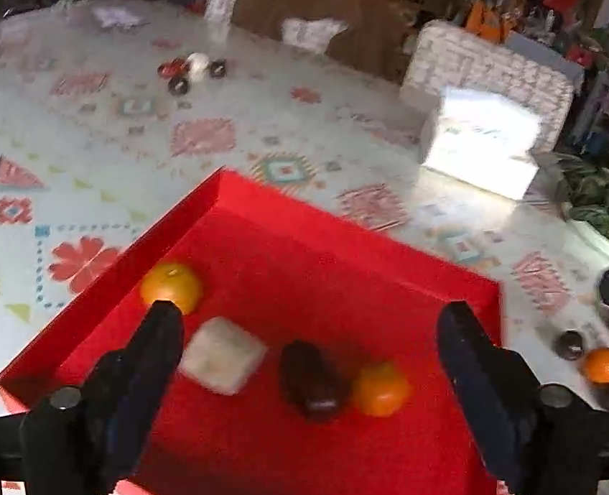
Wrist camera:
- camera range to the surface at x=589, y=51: 228 centimeters
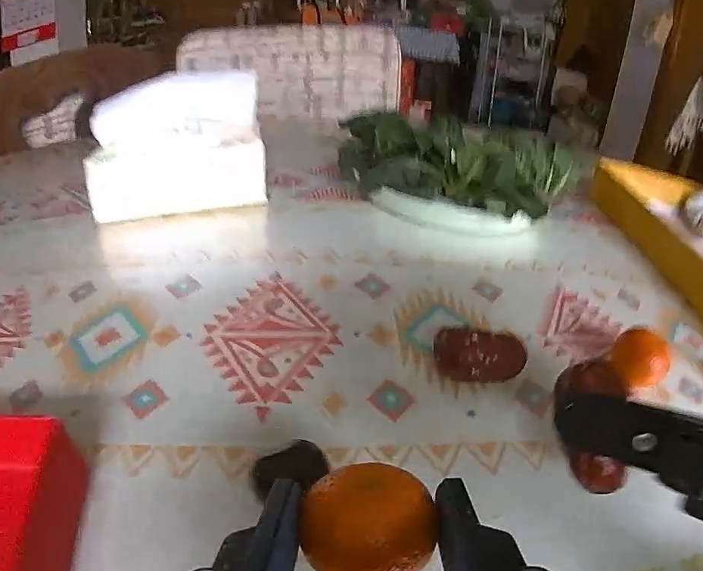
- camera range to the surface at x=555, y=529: 15 centimeters
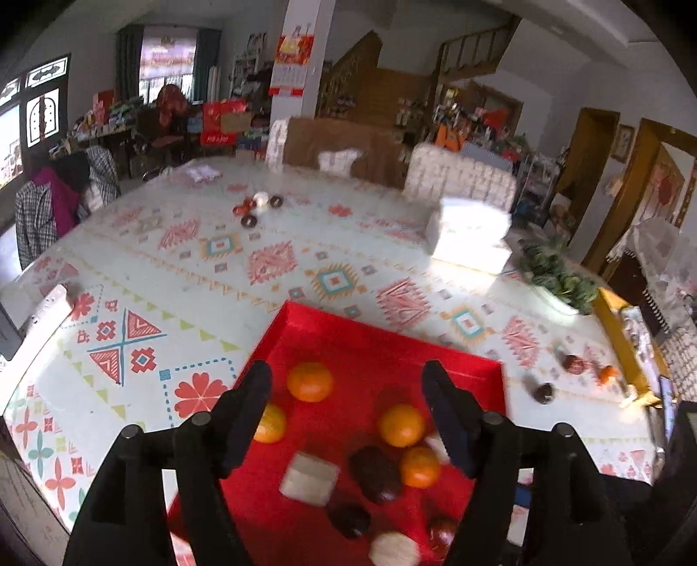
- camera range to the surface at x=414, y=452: 17 centimeters
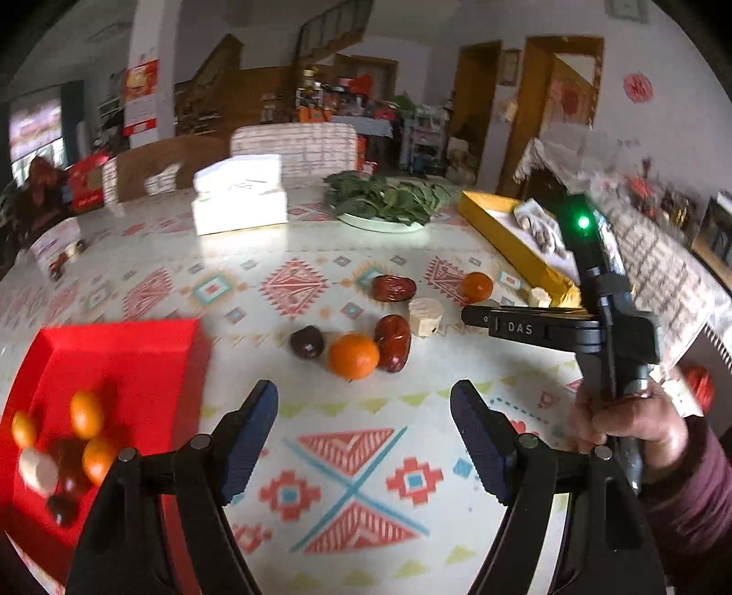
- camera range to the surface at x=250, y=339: 23 centimeters
